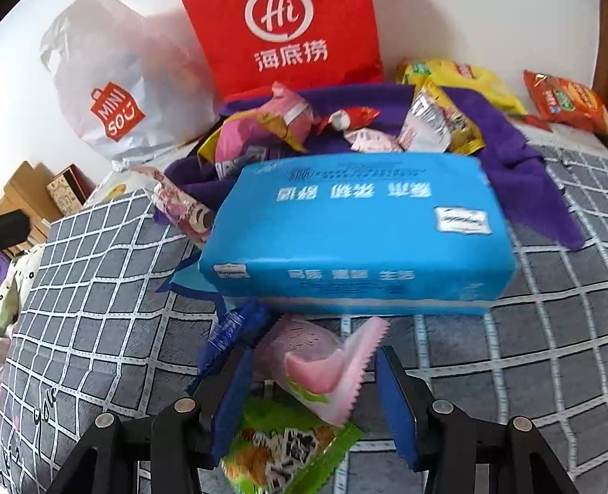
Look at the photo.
Measured from the camera, the farther of the spot at pixel <293, 176> and the spot at pixel <438, 250> is the spot at pixel <293, 176>.
Of the spot at pixel <336, 309> and the spot at pixel <295, 372>, the more remote from the camera is the spot at pixel <336, 309>.
When the spot at pixel <108, 166> and the spot at pixel <283, 281> are compared by distance to the camera, the closer is the spot at pixel <283, 281>.
